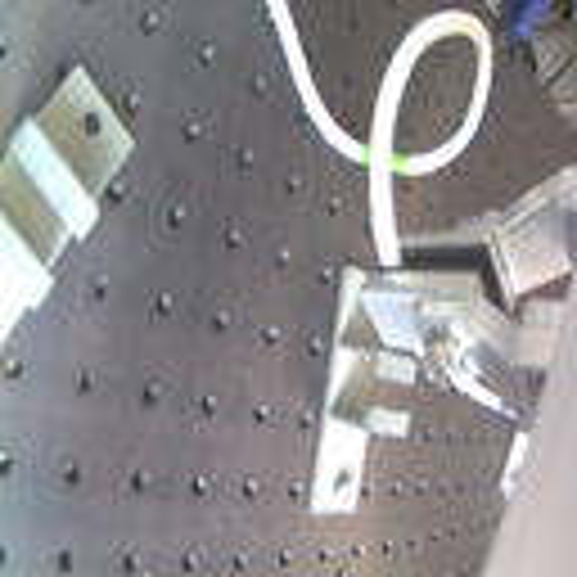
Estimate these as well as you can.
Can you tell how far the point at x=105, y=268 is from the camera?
15.0 cm
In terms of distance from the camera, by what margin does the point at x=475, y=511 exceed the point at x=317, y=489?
9.6 cm
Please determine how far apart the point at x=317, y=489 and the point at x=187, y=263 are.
9.8 cm
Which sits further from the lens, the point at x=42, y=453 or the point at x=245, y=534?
the point at x=245, y=534
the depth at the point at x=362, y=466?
22.7 cm
